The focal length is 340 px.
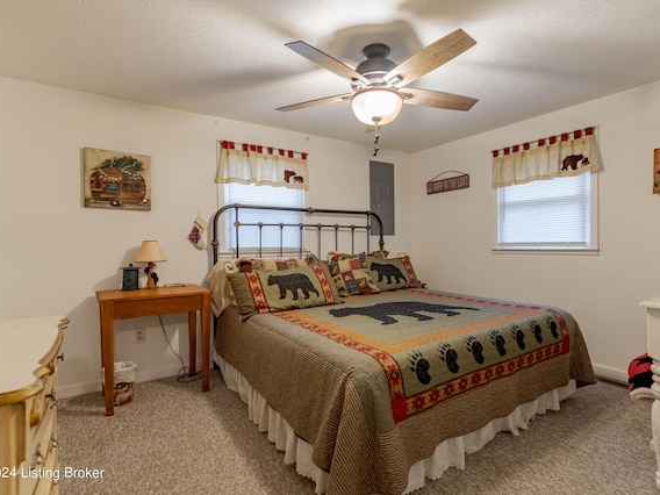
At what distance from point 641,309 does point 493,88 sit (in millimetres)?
2048

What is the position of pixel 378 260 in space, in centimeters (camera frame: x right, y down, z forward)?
(50, 14, 354)

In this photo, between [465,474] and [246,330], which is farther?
[246,330]

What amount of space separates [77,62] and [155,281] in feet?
5.25

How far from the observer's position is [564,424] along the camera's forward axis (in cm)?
208

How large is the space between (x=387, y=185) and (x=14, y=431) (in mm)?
4015

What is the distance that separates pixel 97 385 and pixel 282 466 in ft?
6.09

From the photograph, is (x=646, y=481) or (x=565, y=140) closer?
(x=646, y=481)

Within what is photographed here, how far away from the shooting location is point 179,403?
2.53 m

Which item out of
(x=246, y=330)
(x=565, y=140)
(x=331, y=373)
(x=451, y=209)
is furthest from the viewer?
(x=451, y=209)

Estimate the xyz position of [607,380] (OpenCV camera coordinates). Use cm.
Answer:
(228, 109, 272)

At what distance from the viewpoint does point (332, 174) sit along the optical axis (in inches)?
154

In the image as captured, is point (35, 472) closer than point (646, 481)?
Yes

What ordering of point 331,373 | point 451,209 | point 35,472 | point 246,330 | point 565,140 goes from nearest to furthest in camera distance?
1. point 35,472
2. point 331,373
3. point 246,330
4. point 565,140
5. point 451,209

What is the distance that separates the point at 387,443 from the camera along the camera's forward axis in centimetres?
136

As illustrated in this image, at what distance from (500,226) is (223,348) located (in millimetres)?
2940

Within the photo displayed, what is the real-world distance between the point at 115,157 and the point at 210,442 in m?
2.27

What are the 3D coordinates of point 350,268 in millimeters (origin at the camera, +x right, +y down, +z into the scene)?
(199, 206, 3281)

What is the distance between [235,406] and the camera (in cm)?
248

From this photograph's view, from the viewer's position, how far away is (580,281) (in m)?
2.91

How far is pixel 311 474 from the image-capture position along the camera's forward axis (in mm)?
1633

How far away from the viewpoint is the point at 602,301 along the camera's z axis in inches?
109

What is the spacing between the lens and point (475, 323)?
2.06 m
